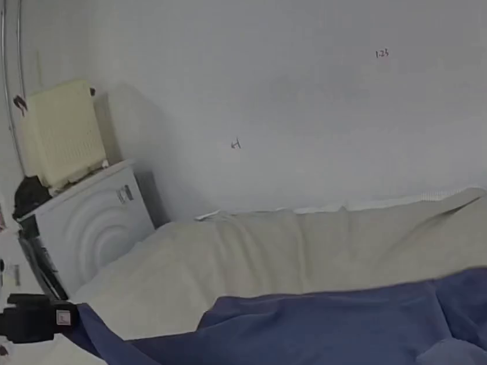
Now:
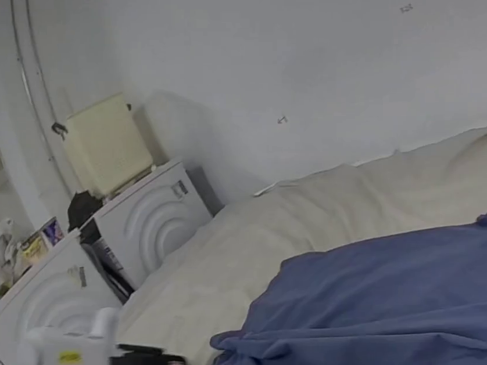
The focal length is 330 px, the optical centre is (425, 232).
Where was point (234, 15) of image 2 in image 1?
[208, 22]
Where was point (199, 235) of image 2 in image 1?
[135, 252]
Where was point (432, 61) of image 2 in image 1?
[397, 117]
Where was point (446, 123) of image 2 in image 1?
[401, 184]
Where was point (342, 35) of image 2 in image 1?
[310, 69]
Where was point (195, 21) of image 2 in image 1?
[170, 19]
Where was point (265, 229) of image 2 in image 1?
[193, 275]
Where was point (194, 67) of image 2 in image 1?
[161, 67]
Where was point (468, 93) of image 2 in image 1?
[429, 157]
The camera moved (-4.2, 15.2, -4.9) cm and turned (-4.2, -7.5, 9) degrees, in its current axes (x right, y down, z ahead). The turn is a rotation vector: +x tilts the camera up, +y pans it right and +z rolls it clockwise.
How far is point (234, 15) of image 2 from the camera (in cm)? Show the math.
In image 1: (208, 22)
Lens distortion: too large to triangulate
Estimated depth ≈ 100.6 cm
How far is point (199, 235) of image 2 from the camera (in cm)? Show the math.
In image 1: (135, 252)
Lens distortion: too large to triangulate
Estimated depth ≈ 113.1 cm
